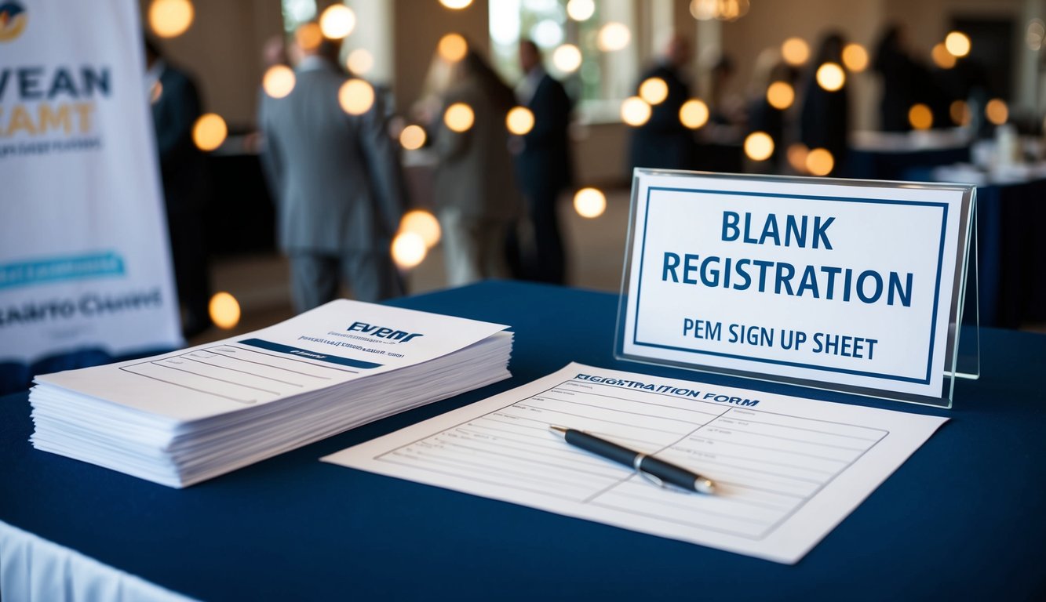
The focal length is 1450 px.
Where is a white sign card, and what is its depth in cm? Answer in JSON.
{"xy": [797, 279], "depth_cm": 96.7}
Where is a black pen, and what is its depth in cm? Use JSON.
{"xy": [636, 460], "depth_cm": 79.7}
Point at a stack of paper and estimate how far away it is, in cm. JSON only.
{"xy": [264, 392], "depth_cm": 84.7}
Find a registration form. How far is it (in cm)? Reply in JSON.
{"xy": [666, 422], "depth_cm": 87.2}
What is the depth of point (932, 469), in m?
0.81
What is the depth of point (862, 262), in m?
0.94
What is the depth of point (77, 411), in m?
0.84
